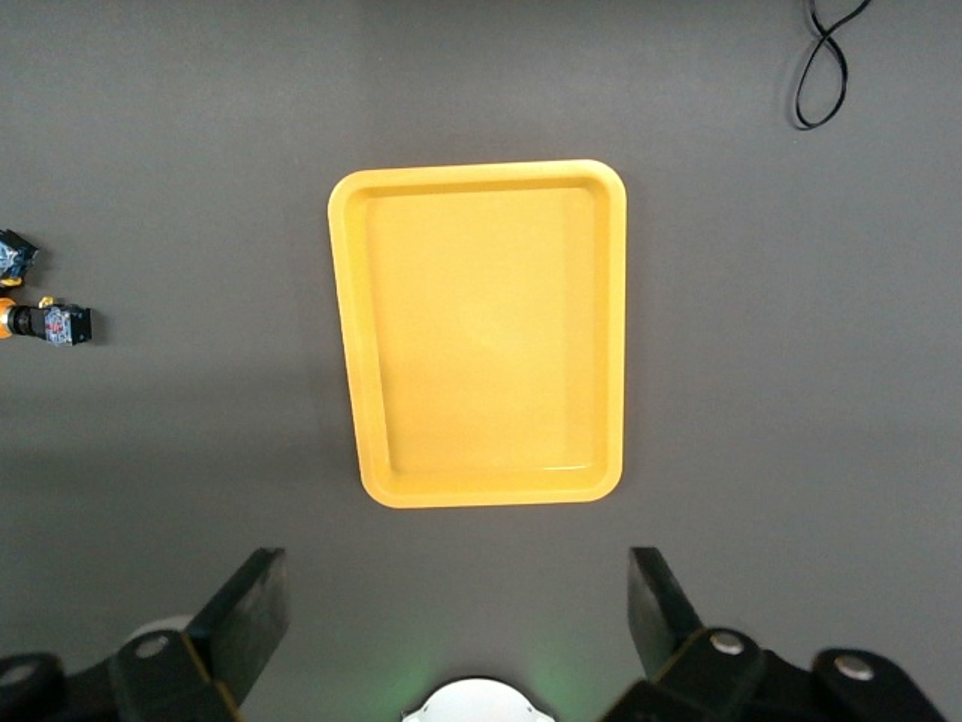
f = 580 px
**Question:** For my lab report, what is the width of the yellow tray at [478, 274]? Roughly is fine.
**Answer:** About 10 in

